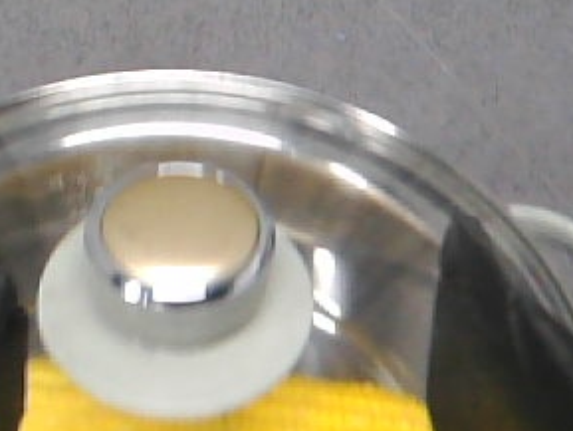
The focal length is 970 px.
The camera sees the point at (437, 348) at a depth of 4.7 inches.
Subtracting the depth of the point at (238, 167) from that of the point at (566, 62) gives 9.8 inches.
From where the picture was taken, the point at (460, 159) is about 21.0 inches away.
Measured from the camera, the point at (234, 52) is 22.7 inches away.
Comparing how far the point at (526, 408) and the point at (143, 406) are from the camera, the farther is the point at (143, 406).
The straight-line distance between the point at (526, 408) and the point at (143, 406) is 5.7 inches.
